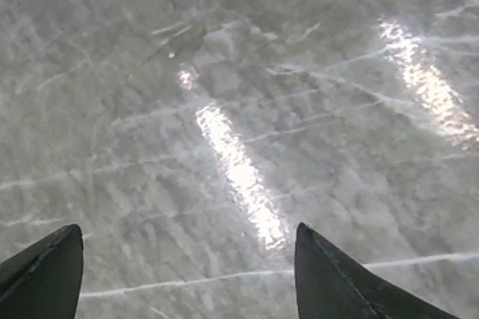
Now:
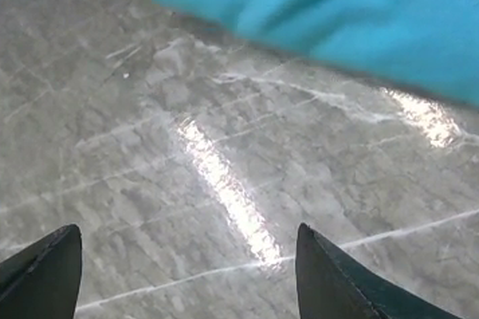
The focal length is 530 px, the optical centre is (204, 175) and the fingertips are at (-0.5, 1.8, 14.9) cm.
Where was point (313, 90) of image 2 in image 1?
[378, 93]
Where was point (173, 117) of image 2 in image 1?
[220, 105]
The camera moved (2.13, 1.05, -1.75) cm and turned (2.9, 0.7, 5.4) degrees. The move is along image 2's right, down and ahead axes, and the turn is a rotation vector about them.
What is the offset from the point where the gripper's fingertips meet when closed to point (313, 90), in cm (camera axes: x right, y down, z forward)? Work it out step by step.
Same point in image 1: (378, 93)
Lens distortion: small
With the camera's turn undone = (378, 93) rotated by (-2.9, -0.7, -5.4) degrees = (363, 105)
Shift in x = 363 - 313 = 50 px
Pixels from centre = 363 - 204 = 159 px
Depth = (focal length · move right - pixels from centre · move ahead) / shift = (530 · 2.13 - 159 · (-1.75)) / 50 = (1128.9 - (-278.25)) / 50 = 1407.15 / 50 = 28.1 cm
Right of the camera = (x - centre x) · depth / focal length = (313 - 204) · 28.1 / 530 = 5.8 cm
Down from the camera = (y - centre y) · depth / focal length = (90 - 175) · 28.1 / 530 = -4.5 cm
Offset = (right, down, depth) - fingertips = (5.8, -4.5, 28.1) - (-0.5, 1.8, 14.9) = (6.3, -6.3, 13.2) cm
If I closed now, would that point be between the fingertips? no
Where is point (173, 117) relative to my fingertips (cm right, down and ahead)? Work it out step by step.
Same point in image 1: (220, 105)
Lens distortion: small
With the camera's turn undone = (220, 105) rotated by (-2.9, -0.7, -5.4) degrees = (208, 131)
Shift in x = 208 - 173 = 35 px
Pixels from centre = 208 - 204 = 4 px
Depth = (focal length · move right - pixels from centre · move ahead) / shift = (530 · 2.13 - 4 · (-1.75)) / 35 = (1128.9 - (-7)) / 35 = 1135.9 / 35 = 32.5 cm
Right of the camera = (x - centre x) · depth / focal length = (173 - 204) · 32.5 / 530 = -1.9 cm
Down from the camera = (y - centre y) · depth / focal length = (117 - 175) · 32.5 / 530 = -3.6 cm
Offset = (right, down, depth) - fingertips = (-1.9, -3.6, 32.5) - (-0.5, 1.8, 14.9) = (-1.4, -5.4, 17.6) cm
If I closed now, would that point be between the fingertips? no
